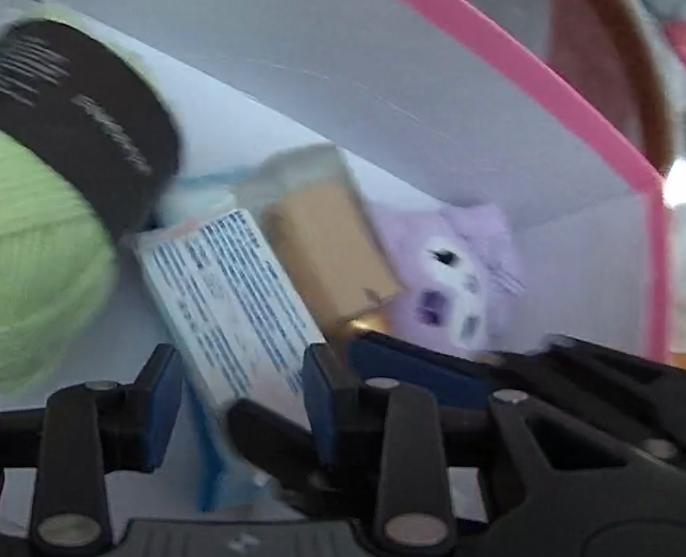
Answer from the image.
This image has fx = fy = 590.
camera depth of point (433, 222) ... 0.25 m
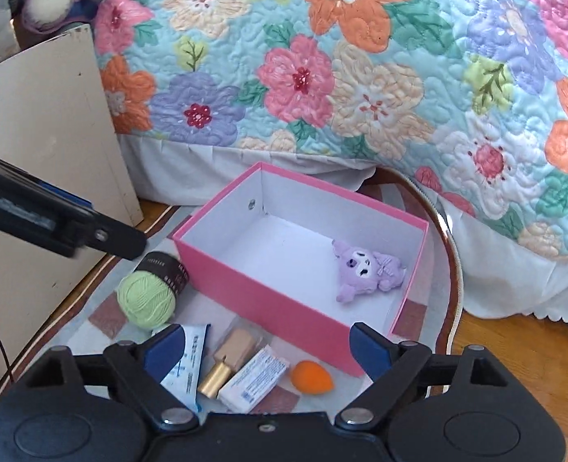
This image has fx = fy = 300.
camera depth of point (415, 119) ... 0.33 m
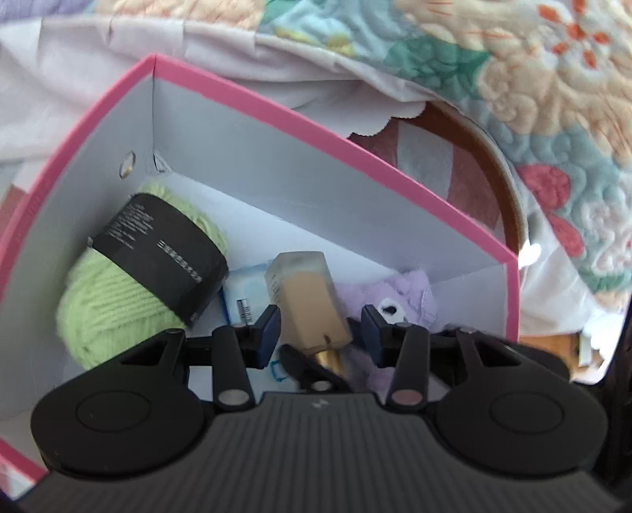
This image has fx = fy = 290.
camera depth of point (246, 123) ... 0.15 m
